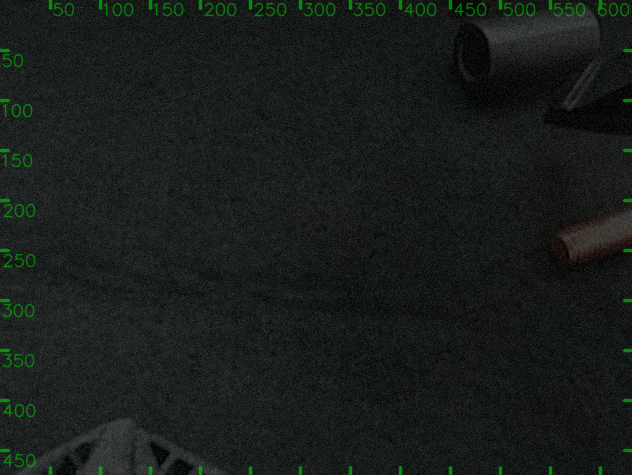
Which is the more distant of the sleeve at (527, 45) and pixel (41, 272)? The sleeve at (527, 45)
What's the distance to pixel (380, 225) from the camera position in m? 0.218 m
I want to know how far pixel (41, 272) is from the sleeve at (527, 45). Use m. 0.131 m
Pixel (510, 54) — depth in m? 0.238 m
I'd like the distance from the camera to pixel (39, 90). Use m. 0.212 m
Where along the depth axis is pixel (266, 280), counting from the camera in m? 0.202 m
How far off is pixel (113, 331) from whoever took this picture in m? 0.185 m
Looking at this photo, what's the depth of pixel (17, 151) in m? 0.201 m
